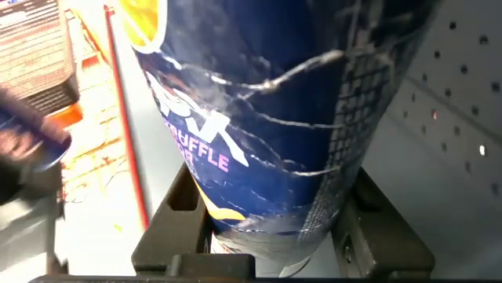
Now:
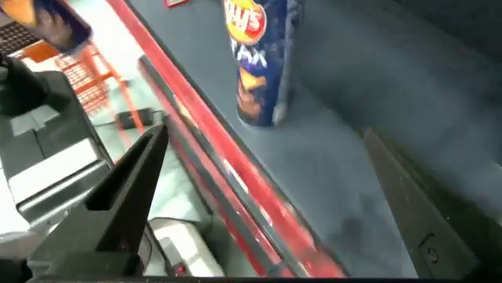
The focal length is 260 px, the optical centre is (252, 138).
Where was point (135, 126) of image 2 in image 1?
hidden
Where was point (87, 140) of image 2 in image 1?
[40, 255]
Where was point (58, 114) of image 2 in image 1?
[30, 210]
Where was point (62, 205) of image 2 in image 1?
out of view
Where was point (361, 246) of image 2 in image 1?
out of view
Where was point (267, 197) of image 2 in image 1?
out of view
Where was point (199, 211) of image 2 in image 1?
out of view
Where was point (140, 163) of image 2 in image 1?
on the gripper
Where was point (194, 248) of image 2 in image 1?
out of view
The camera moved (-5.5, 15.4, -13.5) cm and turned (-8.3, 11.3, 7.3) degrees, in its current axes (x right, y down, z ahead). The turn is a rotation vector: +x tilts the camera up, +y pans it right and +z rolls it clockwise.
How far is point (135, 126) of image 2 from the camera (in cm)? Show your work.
In image 1: hidden, so can't triangulate
Estimated depth ≈ 152.9 cm
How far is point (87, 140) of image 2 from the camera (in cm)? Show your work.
In image 1: (40, 255)
Lens distortion: small
With the camera's turn undone = (40, 255) rotated by (8.3, -11.3, -7.3) degrees = (-25, 262)
Parallax in y = 262 − 140 = 122 px
Pixels from centre = 262 − 138 = 124 px
Depth = (focal length × move down − pixels from centre × move ahead) / parallax = (260 × 15.4 − 124 × (-13.5)) / 122 = (4004 − (-1674)) / 122 = 5678 / 122 = 46.5 cm
